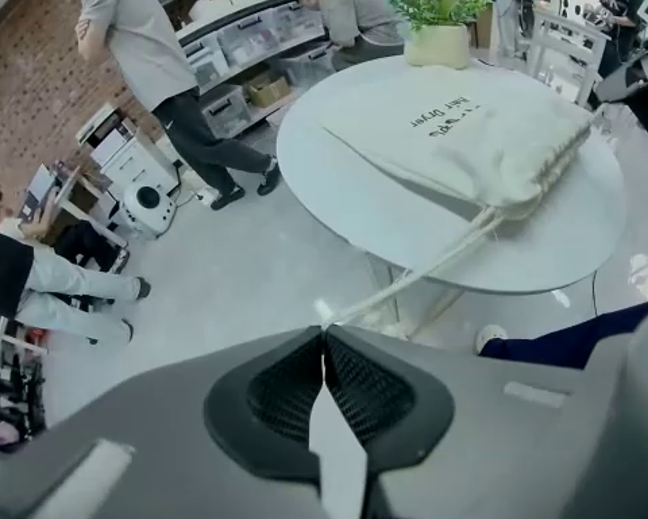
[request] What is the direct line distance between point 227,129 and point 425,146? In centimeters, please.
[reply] around 160.3 cm
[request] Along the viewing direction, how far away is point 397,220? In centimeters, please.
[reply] around 15.2 cm
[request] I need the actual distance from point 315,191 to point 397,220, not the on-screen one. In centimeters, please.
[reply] around 8.2 cm
